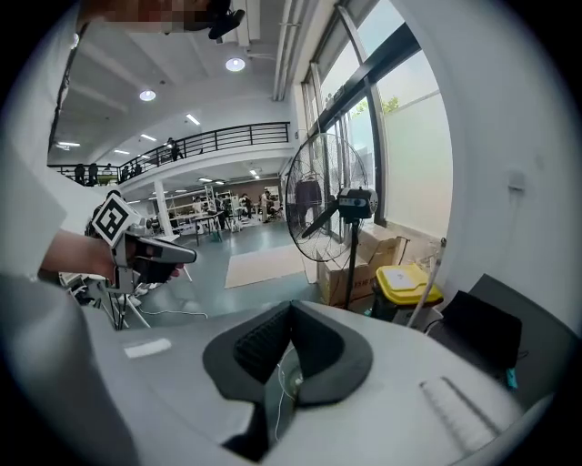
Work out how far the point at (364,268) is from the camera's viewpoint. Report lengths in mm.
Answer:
1102 millimeters
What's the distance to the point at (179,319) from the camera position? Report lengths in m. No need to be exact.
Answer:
1.14 meters
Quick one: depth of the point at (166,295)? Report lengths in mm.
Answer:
1513 millimeters
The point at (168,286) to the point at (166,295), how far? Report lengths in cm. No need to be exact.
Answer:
28 centimeters
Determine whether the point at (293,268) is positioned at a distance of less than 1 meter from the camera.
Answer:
no
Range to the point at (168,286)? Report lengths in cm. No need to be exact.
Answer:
173 centimeters
